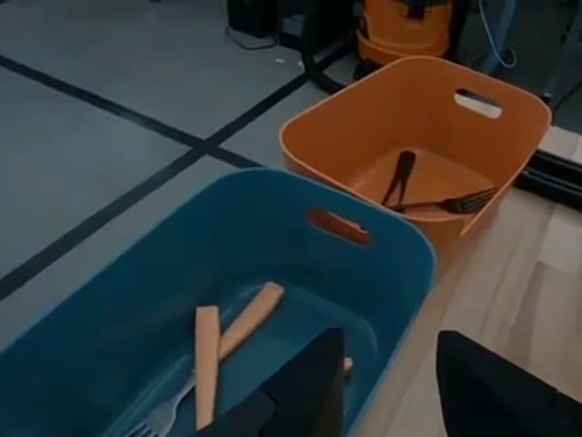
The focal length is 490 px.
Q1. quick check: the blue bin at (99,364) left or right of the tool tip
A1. Left

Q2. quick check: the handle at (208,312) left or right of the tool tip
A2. Left

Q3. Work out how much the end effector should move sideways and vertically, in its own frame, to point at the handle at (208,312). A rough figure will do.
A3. 13 cm to the left, 11 cm down

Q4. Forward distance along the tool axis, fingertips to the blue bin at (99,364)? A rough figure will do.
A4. Roughly 18 cm

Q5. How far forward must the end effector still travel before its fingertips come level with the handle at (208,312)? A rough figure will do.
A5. Roughly 26 cm

